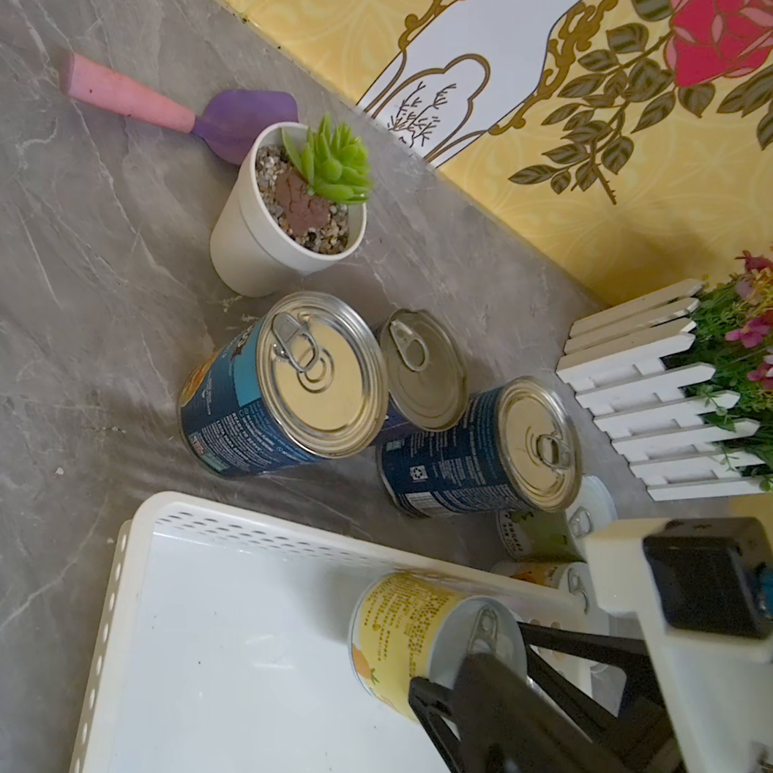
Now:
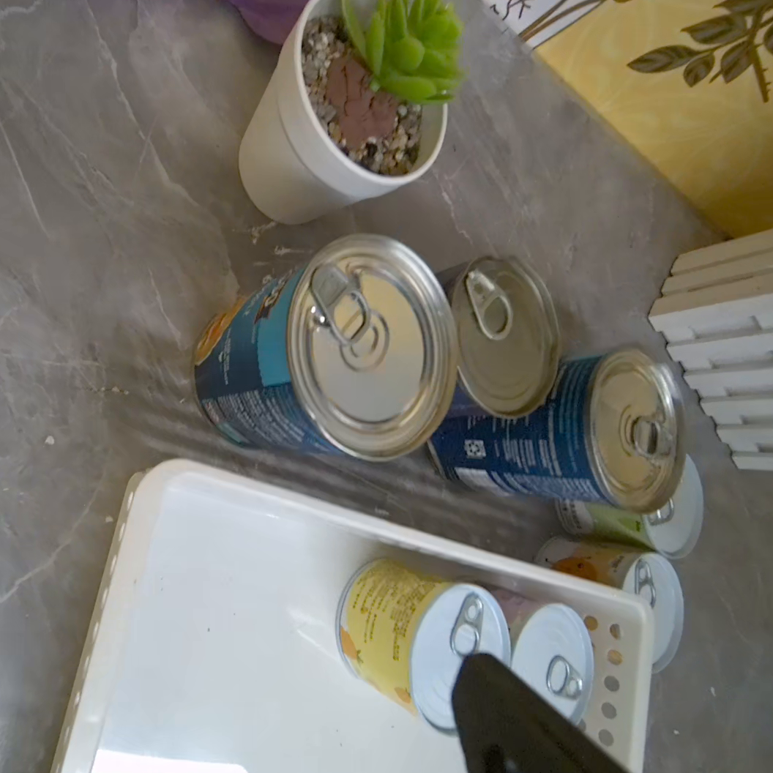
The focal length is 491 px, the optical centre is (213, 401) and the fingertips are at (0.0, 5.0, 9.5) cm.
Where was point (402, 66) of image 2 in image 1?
[328, 178]
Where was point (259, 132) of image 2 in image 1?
[225, 226]
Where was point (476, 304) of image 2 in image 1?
[399, 344]
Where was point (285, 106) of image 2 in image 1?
[245, 205]
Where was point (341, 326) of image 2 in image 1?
[297, 358]
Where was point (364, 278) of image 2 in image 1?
[312, 323]
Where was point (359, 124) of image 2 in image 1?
[301, 218]
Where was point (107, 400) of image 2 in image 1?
[107, 437]
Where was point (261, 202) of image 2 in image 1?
[229, 279]
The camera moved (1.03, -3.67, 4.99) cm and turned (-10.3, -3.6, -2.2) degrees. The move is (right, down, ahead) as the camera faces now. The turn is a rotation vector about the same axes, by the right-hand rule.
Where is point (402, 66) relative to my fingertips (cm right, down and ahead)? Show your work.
Same point in image 1: (328, 178)
Lens distortion: small, but non-square pixels can throw off triangulation
Estimated depth ≈ 21.9 cm
Right of the camera ≈ 8.4 cm
Down from the camera ≈ -14.0 cm
From the fingertips = (right, down, depth) - fingertips = (8.4, -14.0, 21.9) - (0.0, 5.0, 9.5) = (8.4, -19.0, 12.4) cm
Would the fingertips close on that exact spot? no
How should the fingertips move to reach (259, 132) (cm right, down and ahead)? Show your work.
Same point in image 1: (225, 226)
Lens distortion: small, but non-square pixels can throw off triangulation
Estimated depth ≈ 26.6 cm
Right of the camera ≈ 2.5 cm
Down from the camera ≈ -13.7 cm
From the fingertips = (right, down, depth) - fingertips = (2.5, -13.7, 26.6) - (0.0, 5.0, 9.5) = (2.5, -18.7, 17.1) cm
Would the fingertips close on that exact spot? no
